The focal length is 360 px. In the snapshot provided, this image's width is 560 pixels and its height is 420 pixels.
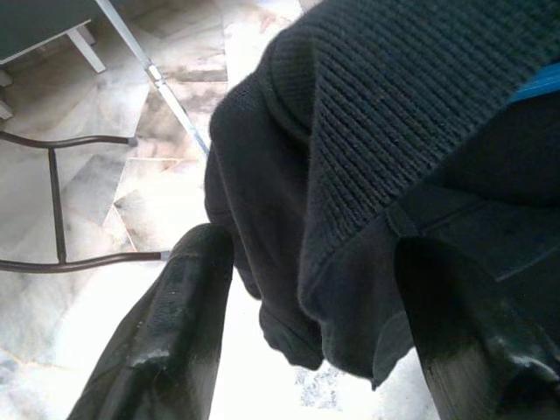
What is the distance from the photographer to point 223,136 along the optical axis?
8.2cm

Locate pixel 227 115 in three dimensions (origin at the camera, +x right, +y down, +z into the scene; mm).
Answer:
(-12, -21, 79)

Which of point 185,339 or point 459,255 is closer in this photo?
point 185,339

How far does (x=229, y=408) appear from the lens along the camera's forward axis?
66.0 centimetres

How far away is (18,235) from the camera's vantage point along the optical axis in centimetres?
95.8

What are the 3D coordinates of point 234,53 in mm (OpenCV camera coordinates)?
(-161, -527, 1194)

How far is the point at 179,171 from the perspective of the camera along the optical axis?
96.7 cm

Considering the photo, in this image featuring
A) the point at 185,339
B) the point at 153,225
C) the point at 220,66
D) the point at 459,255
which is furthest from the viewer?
the point at 220,66

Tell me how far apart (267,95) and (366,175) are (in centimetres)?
2.8

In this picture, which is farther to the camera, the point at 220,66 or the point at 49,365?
the point at 220,66

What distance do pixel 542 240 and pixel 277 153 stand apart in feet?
0.341

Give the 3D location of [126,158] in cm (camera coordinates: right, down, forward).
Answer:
(-45.6, -14.9, 103.3)

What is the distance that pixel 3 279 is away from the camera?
908 mm

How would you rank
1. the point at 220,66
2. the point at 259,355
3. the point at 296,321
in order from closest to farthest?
the point at 296,321
the point at 259,355
the point at 220,66

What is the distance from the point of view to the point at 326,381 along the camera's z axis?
2.131 feet

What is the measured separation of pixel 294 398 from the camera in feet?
2.122

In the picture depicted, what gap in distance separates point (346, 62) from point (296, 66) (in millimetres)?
10

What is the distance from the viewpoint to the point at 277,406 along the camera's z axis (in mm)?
645

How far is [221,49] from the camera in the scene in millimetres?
1221

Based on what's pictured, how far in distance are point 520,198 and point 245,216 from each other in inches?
3.76

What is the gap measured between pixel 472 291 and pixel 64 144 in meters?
1.091

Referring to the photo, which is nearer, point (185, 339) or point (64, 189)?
point (185, 339)
